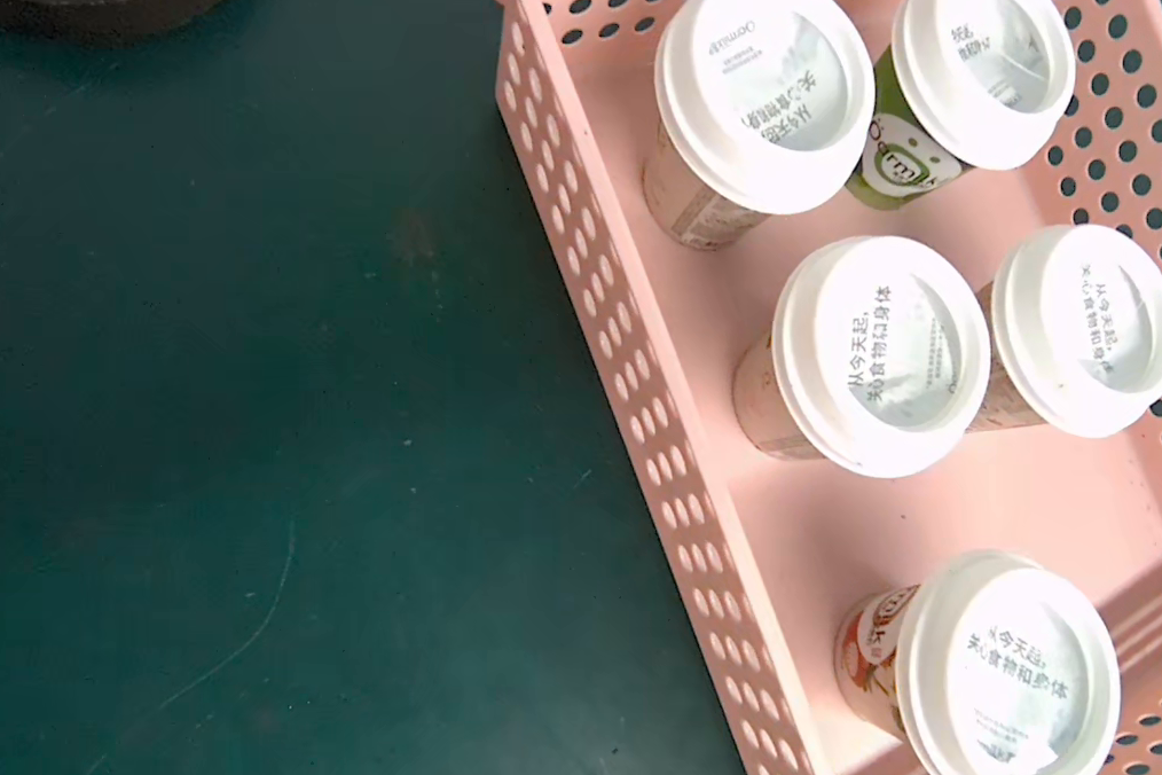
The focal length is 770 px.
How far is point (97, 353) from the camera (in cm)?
23.1
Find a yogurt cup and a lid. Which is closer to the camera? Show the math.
Yogurt cup: at (759, 51), depth ≈ 23.9 cm
Lid: at (1088, 337), depth ≈ 26.9 cm
Depths: 23.9 < 26.9
Closer: yogurt cup
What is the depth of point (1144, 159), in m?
0.318
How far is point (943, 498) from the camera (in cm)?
32.2
